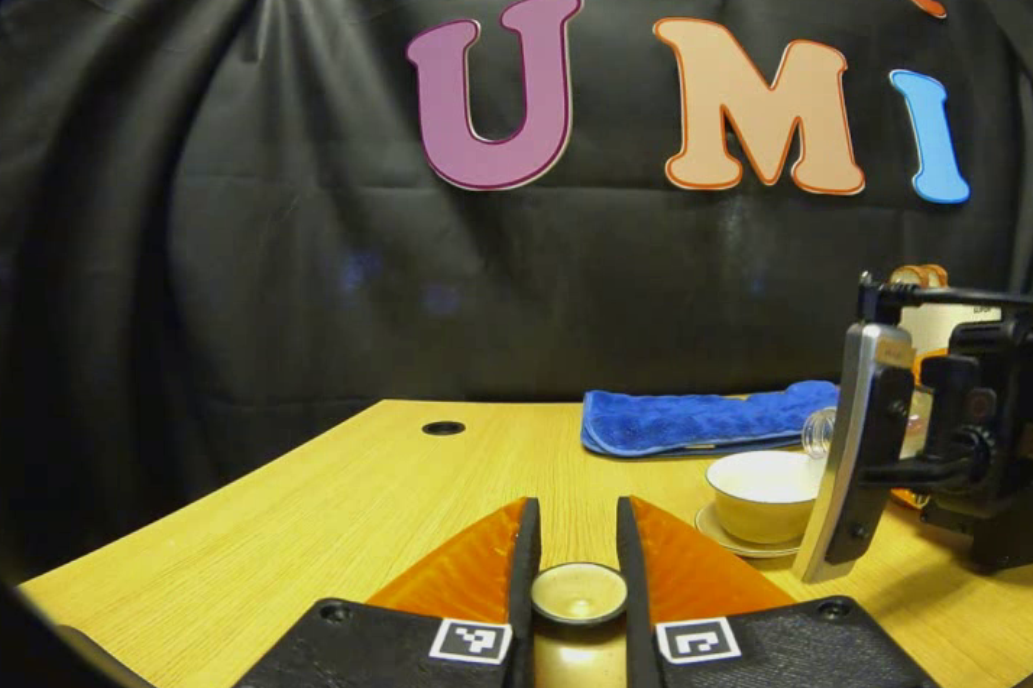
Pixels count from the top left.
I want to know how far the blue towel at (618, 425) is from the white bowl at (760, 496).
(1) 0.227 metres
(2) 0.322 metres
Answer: (1) 0.227 metres
